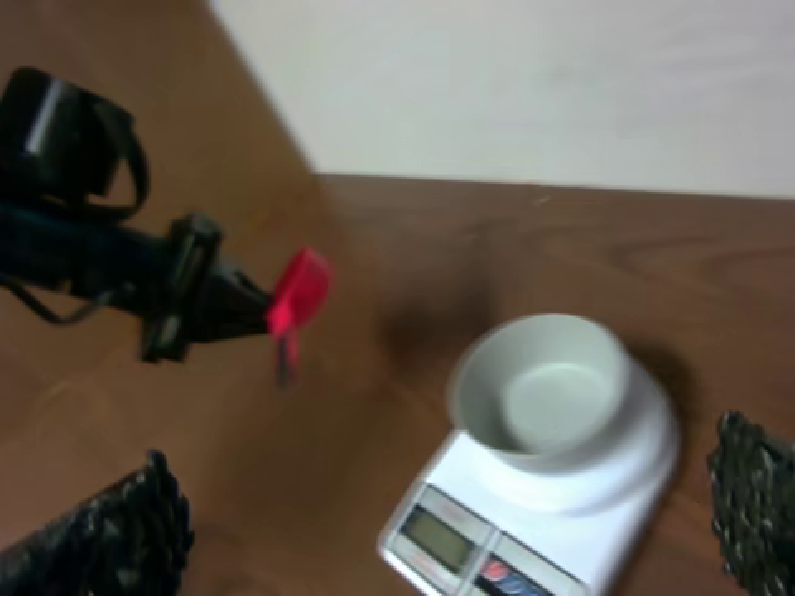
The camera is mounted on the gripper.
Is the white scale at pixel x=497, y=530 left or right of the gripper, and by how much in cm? 4.6 cm to the right
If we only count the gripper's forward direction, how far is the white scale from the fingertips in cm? 19.4 cm
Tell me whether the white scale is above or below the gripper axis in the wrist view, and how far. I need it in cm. 22.7 cm down
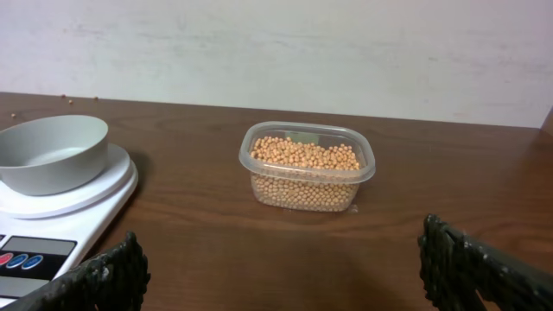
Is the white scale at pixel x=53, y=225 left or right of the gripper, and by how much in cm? 22.6 cm to the left
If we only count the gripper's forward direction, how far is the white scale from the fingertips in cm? 15.4 cm
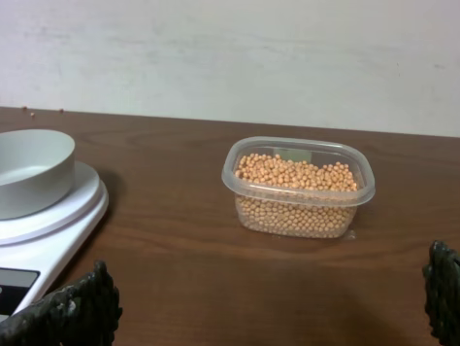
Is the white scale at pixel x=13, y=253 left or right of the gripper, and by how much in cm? 22.6 cm to the left
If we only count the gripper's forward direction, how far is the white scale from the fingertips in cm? 15.4 cm
